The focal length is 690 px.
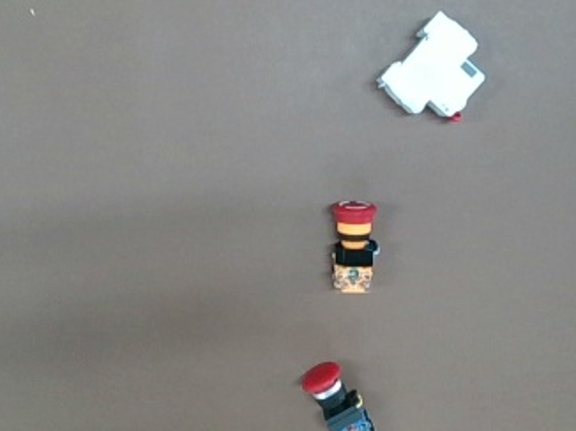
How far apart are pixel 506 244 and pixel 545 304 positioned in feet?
0.225

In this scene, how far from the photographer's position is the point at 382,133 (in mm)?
607

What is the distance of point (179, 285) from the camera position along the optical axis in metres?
0.627

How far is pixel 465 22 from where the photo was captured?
59.2 cm

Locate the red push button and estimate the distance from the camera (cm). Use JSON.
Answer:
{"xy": [333, 408], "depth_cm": 62.4}

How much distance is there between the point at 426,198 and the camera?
0.615 meters

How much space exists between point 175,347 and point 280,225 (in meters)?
0.150

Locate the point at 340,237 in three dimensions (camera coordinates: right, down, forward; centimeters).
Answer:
(4.6, 1.9, 59.9)

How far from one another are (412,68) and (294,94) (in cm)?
10.5

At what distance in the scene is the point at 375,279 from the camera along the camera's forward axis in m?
0.626

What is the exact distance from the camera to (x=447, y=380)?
0.641 m

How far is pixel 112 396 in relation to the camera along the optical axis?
643mm

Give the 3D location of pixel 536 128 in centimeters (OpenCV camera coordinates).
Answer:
(22.1, -7.8, 60.6)

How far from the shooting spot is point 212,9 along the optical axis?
1.936 ft

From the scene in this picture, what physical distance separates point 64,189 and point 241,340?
0.210 m

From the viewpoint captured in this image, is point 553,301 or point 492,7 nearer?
point 492,7
